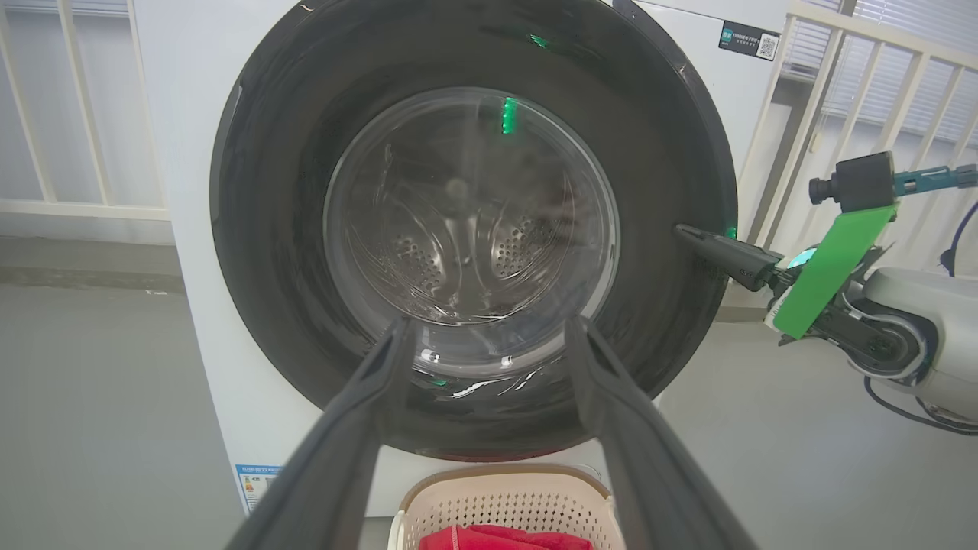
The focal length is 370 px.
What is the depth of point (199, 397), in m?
0.80
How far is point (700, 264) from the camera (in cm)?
36.7
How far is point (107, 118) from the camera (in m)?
1.09
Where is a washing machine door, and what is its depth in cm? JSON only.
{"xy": [656, 190], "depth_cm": 36.4}
